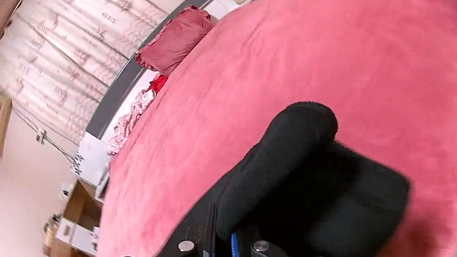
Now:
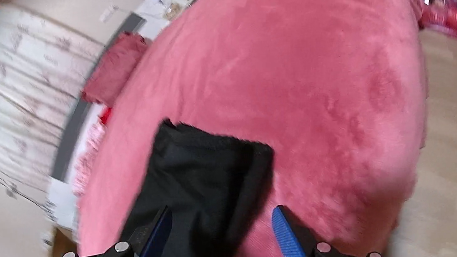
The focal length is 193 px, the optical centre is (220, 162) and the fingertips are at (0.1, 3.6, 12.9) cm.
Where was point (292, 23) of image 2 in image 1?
[415, 64]
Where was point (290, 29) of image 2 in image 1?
[415, 69]
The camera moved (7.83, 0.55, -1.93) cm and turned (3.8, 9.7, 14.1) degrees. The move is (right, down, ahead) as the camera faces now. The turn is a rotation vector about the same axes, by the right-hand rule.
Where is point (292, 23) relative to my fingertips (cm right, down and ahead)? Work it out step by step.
Match in image 1: (415, 64)
Lens distortion: too large to triangulate
Estimated depth ≈ 16.3 cm
Right of the camera ≈ 8.0 cm
Down from the camera ≈ -15.6 cm
Offset = (right, down, depth) − fingertips = (8.0, -15.6, 16.3) − (0.1, 3.6, 12.9) = (7.9, -19.2, 3.4) cm
Between the fingers? no
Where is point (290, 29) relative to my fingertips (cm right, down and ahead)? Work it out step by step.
Match in image 1: (415, 69)
Lens distortion: too large to triangulate
Estimated depth ≈ 16.1 cm
Right of the camera ≈ 7.5 cm
Down from the camera ≈ -14.3 cm
Offset = (right, down, depth) − fingertips = (7.5, -14.3, 16.1) − (0.1, 3.6, 12.9) = (7.4, -17.9, 3.2) cm
Between the fingers? no
